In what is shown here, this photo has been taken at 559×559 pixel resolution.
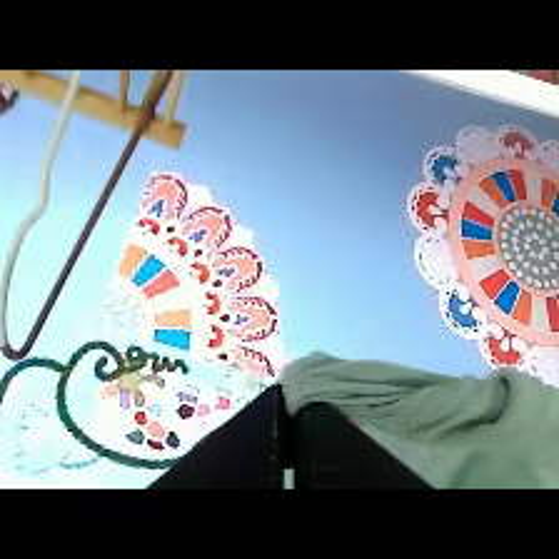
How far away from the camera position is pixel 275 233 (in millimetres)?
563

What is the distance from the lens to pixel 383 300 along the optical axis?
1.866 ft

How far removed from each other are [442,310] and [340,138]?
0.662ft

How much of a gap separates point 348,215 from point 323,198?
0.03 meters

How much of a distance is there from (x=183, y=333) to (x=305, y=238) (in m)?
0.15

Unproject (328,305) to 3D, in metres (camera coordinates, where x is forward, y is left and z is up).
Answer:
(0.554, -0.062, -0.014)

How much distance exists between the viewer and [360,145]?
2.020 ft

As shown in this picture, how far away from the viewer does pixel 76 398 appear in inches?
18.58

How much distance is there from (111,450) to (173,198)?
228mm

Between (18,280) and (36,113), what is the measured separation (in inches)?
6.28

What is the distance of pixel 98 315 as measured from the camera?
0.50 m

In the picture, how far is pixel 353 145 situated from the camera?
24.15 inches

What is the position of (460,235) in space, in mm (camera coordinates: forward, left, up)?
(611, -203, 55)

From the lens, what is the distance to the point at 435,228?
0.61 metres

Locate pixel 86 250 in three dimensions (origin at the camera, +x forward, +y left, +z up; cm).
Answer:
(51.1, 14.9, 3.4)

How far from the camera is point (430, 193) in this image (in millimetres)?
619

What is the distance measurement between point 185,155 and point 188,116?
4.3 centimetres

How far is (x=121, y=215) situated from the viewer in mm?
530
